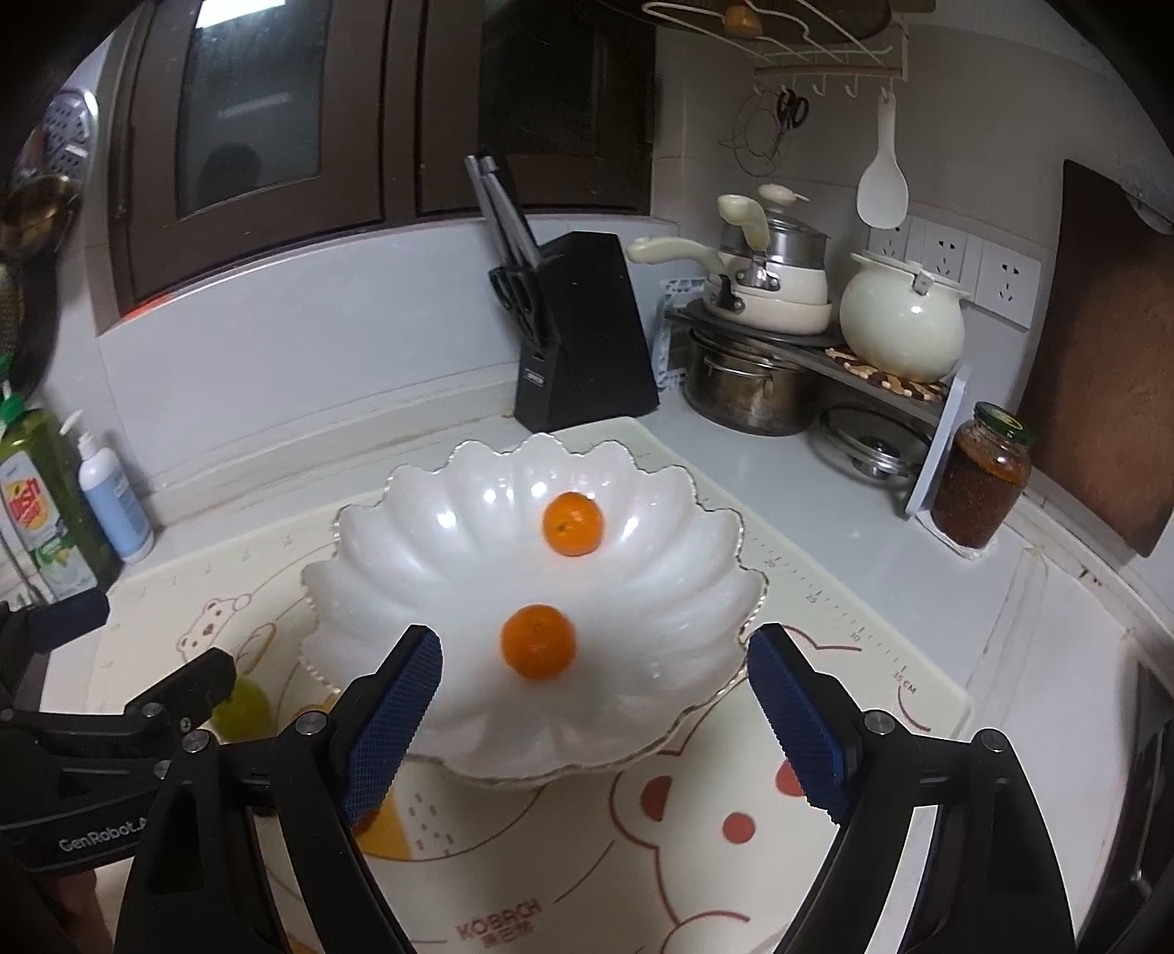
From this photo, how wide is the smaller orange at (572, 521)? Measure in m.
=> 0.047 metres
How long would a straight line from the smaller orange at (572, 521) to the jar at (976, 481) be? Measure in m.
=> 0.409 metres
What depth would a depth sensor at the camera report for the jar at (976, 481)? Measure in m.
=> 0.340 metres
